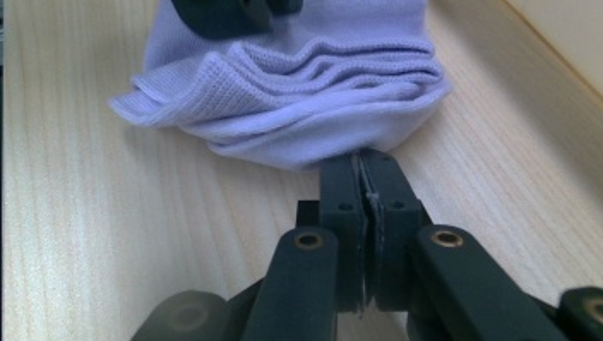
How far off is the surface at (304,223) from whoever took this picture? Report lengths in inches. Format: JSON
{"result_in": 3.1}

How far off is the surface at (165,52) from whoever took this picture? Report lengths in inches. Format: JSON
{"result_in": 4.2}

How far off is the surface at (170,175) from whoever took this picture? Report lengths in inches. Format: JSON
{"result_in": 5.0}

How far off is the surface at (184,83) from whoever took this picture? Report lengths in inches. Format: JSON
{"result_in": 4.0}

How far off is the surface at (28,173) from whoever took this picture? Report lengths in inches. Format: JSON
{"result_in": 5.2}

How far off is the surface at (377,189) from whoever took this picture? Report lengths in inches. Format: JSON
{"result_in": 2.9}

